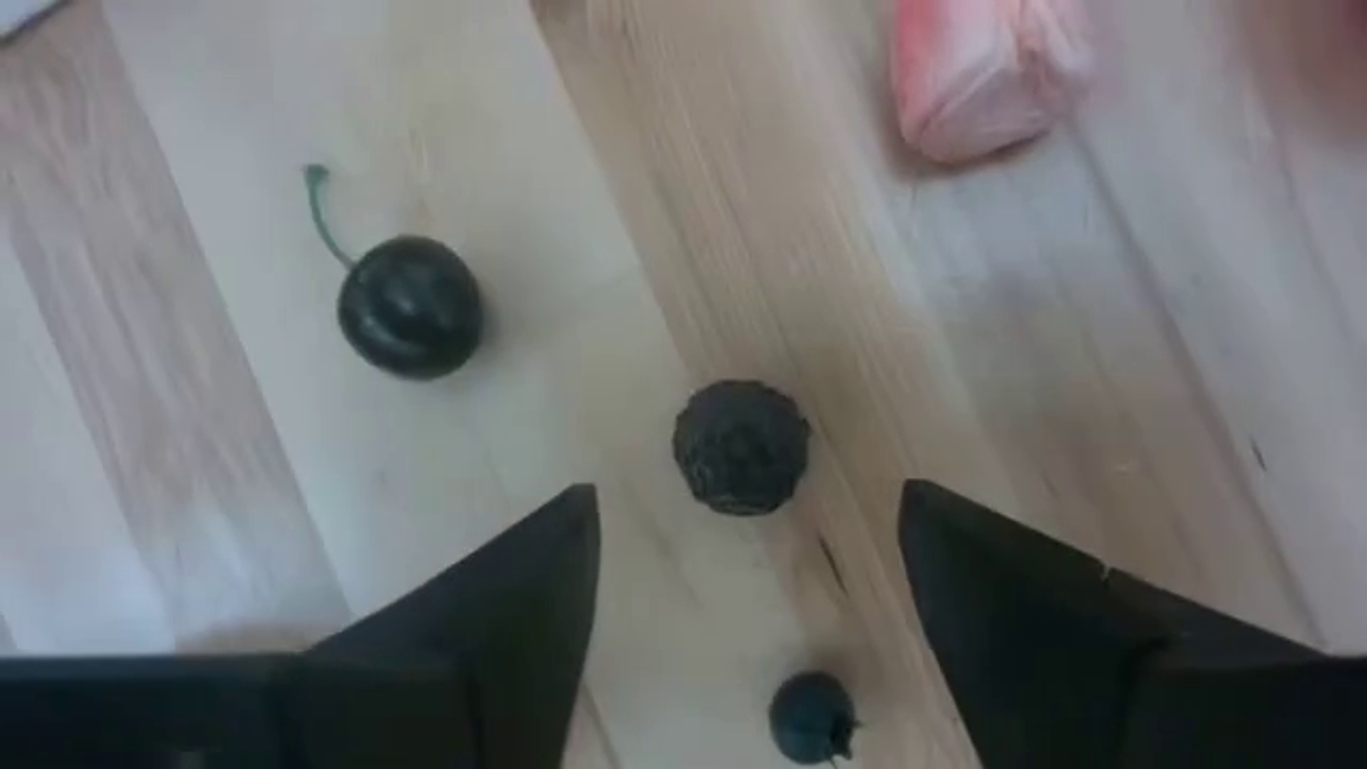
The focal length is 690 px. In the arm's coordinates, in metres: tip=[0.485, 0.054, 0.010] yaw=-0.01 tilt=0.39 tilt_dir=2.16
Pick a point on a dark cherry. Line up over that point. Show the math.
Dark cherry: pixel (409, 304)
Spot straight below the gripper: (754, 499)
Offset right in the image ≈ -0.059 m
Offset up in the image ≈ 0.032 m
Image right, in the arm's axes = (cos(yaw), sin(yaw)) = (cos(-0.01), sin(-0.01)) = (1.000, -0.010)
Image up, in the arm's axes = (-sin(yaw), cos(yaw)) = (0.010, 1.000)
Move = offset right × image right + offset up × image up = -0.059 × (1.000, -0.010) + 0.032 × (0.010, 1.000) = (-0.059, 0.033) m
Target = tip + move = (0.485, 0.054) + (-0.059, 0.033) = (0.426, 0.087) m
Distance to move = √((-0.059)² + 0.033²) = 0.068 m
Lined up to begin with (within 0.02 m)? 0.068 ≥ 0.02, so no
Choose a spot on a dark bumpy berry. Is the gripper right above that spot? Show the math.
Dark bumpy berry: pixel (742, 447)
Spot straight below the gripper: (754, 499)
Offset right in the image ≈ -0.002 m
Offset up in the image ≈ 0.009 m
Image right, in the arm's axes = (cos(yaw), sin(yaw)) = (cos(-0.01), sin(-0.01)) = (1.000, -0.010)
Image up, in the arm's axes = (-sin(yaw), cos(yaw)) = (0.010, 1.000)
Move = offset right × image right + offset up × image up = -0.002 × (1.000, -0.010) + 0.009 × (0.010, 1.000) = (-0.002, 0.009) m
Target = tip + move = (0.485, 0.054) + (-0.002, 0.009) = (0.483, 0.063) m
Distance to move = √((-0.002)² + 0.009²) = 0.009 m
Lined up (within 0.02 m)? 0.009 < 0.02, so yes
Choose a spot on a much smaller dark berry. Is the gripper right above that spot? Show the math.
Much smaller dark berry: pixel (810, 716)
Spot straight below the gripper: (754, 499)
Offset right in the image ≈ 0.009 m
Offset up in the image ≈ -0.037 m
Image right, in the arm's axes = (cos(yaw), sin(yaw)) = (cos(-0.01), sin(-0.01)) = (1.000, -0.010)
Image up, in the arm's axes = (-sin(yaw), cos(yaw)) = (0.010, 1.000)
Move = offset right × image right + offset up × image up = 0.009 × (1.000, -0.010) + (-0.037) × (0.010, 1.000) = (0.009, -0.037) m
Target = tip + move = (0.485, 0.054) + (0.009, -0.037) = (0.494, 0.017) m
Distance to move = √(0.009² + (-0.037)²) = 0.038 m
Lined up (within 0.02 m)? 0.038 ≥ 0.02, so no
